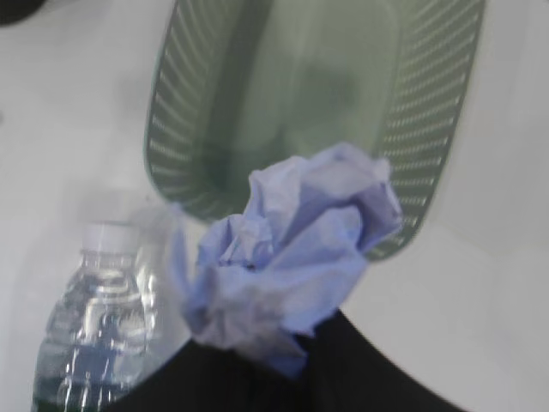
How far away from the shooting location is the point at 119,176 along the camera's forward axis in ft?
0.954

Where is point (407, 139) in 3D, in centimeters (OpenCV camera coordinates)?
(8.2, -3.2, 26.6)

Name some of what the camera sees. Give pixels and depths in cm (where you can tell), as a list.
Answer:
- sage-green basket (429, 146): 23.7 cm
- water bottle (99, 318)

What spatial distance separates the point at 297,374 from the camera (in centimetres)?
8.5

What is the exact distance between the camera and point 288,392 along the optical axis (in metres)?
0.086

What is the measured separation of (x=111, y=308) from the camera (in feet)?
0.806

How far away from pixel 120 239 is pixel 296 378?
0.627ft

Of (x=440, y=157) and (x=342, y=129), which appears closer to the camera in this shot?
(x=440, y=157)

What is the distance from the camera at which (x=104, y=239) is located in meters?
0.247

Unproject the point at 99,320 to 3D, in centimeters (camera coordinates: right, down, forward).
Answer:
(-10.0, 7.4, 24.1)

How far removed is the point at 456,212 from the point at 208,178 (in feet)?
0.593

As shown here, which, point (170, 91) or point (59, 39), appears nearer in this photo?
point (170, 91)

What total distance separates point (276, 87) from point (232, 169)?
0.220ft

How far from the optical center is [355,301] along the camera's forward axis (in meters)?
0.298

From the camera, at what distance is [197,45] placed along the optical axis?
0.815ft

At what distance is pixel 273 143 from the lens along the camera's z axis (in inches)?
11.72

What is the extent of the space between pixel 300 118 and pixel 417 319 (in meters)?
0.165
